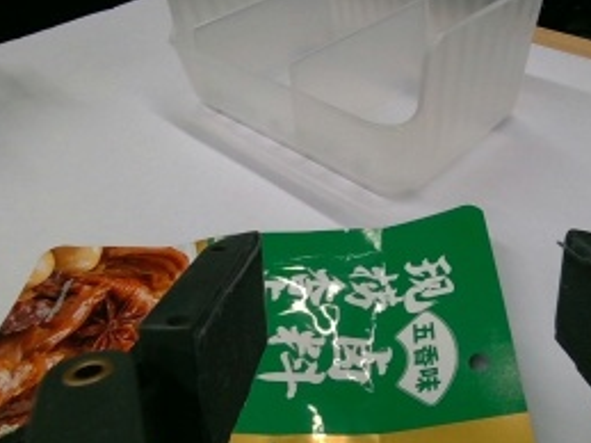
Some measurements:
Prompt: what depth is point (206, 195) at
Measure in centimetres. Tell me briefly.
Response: Point (206, 195) has a depth from the camera of 31.4 centimetres.

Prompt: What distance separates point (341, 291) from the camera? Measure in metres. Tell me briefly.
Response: The distance from the camera to point (341, 291) is 0.217 metres.

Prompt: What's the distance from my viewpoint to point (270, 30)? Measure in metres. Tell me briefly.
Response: Seen from the camera, point (270, 30) lies at a depth of 0.387 metres.

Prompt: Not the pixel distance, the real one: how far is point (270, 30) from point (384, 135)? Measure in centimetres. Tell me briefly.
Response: The actual distance between point (270, 30) and point (384, 135) is close to 18.6 centimetres.

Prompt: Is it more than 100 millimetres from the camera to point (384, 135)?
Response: yes

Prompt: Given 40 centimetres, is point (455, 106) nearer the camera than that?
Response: yes

